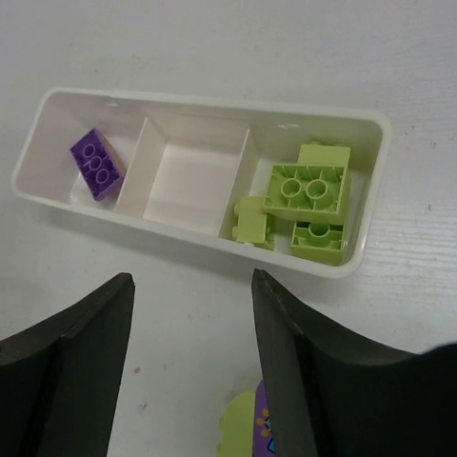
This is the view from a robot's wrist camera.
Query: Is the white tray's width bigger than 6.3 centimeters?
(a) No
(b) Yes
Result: (b) Yes
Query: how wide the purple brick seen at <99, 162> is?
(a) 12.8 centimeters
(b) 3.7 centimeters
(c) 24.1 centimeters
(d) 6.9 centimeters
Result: (b) 3.7 centimeters
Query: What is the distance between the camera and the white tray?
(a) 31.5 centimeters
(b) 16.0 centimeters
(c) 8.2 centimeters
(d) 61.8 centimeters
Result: (a) 31.5 centimeters
